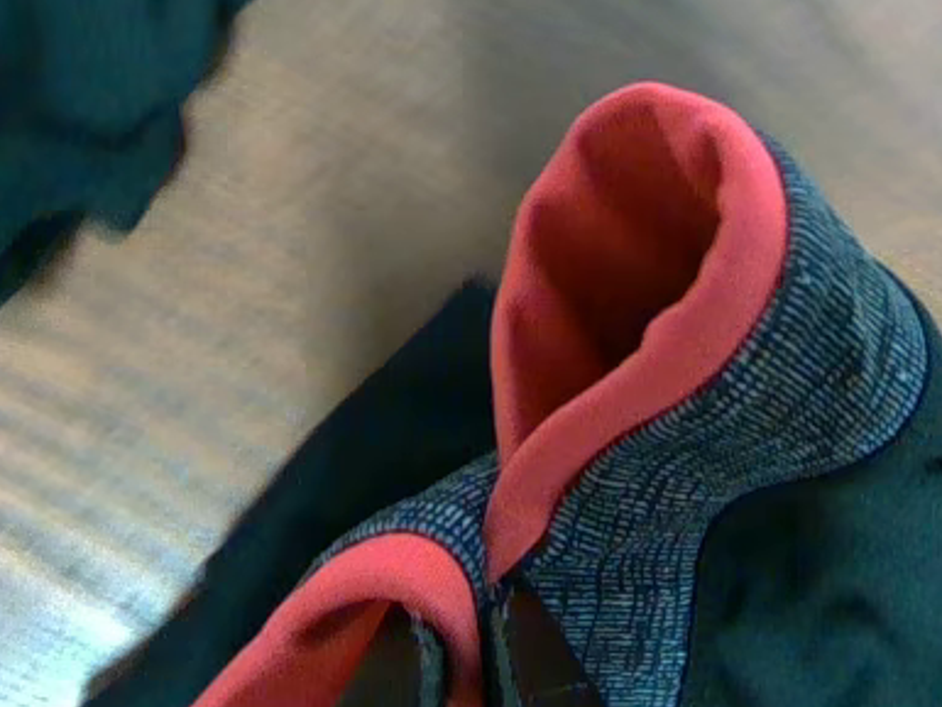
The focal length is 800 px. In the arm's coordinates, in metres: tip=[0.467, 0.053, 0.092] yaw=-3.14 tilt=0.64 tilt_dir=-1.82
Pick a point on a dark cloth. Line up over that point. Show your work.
Dark cloth: pixel (417, 409)
Where the gripper would land: (386, 542)
Gap right in the image ≈ 0.007 m
Gap up in the image ≈ 0.032 m
Image right, in the arm's axes = (cos(yaw), sin(yaw)) = (cos(-3.14), sin(-3.14)) = (-1.000, -0.002)
Image up, in the arm's axes = (-sin(yaw), cos(yaw)) = (0.002, -1.000)
Move = gap right * image right + gap up * image up = 0.007 * (-1.000, -0.002) + 0.032 * (0.002, -1.000) = (-0.007, -0.032) m
Goal = tip + move = (0.467, 0.053) + (-0.007, -0.032) = (0.460, 0.021) m
Distance to move = sqrt((-0.007)^2 + (-0.032)^2) = 0.033 m
Already lined up (within 0.02 m)? 0.033 >= 0.02, so no
